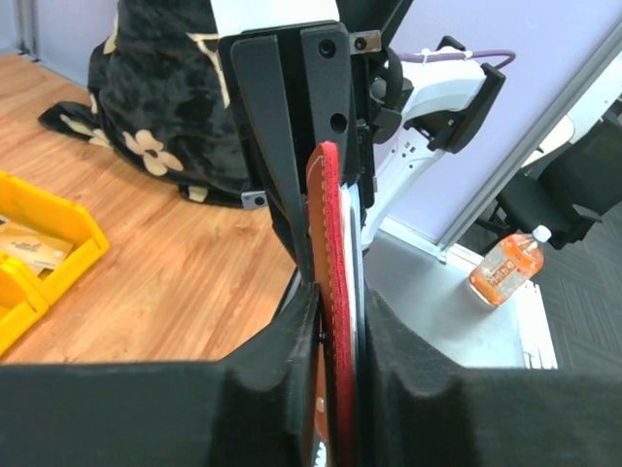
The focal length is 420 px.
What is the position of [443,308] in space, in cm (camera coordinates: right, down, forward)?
(27.5, 15.6, 84.7)

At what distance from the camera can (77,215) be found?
593 mm

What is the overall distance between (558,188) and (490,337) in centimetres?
201.5

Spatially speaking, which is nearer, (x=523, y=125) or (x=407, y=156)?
(x=407, y=156)

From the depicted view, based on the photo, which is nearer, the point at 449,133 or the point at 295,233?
the point at 295,233

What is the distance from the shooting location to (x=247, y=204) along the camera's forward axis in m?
0.251

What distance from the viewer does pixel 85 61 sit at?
940 mm

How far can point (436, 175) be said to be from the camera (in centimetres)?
88.7

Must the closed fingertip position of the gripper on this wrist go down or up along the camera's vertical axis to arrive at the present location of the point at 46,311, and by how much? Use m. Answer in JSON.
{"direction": "down", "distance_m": 0.080}

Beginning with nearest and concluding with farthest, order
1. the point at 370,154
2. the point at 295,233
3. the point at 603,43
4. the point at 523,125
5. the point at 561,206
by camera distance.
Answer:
the point at 295,233
the point at 370,154
the point at 603,43
the point at 523,125
the point at 561,206

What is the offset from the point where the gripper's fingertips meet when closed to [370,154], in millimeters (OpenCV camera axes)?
(21, -64, 81)

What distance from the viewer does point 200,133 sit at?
69.2 centimetres

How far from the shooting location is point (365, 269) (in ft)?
2.736

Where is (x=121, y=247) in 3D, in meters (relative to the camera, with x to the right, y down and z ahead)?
(-0.288, 0.022, 0.668)

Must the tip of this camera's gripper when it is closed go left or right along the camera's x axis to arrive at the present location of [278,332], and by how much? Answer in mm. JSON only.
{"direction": "left", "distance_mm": 20}

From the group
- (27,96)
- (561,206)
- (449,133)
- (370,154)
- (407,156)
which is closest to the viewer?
(370,154)

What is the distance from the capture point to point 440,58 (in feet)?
1.458

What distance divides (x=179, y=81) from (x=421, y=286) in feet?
1.935

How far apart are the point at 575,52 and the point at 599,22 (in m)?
0.051

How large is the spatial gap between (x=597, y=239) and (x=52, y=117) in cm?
403.2

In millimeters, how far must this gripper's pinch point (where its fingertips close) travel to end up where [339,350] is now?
42

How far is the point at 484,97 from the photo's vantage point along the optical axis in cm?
49.4

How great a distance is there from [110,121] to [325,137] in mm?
688

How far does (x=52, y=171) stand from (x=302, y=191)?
683mm

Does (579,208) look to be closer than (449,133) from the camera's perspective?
No

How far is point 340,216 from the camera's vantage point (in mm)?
114

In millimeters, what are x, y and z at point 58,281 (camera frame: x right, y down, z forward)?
(-315, 61, 551)
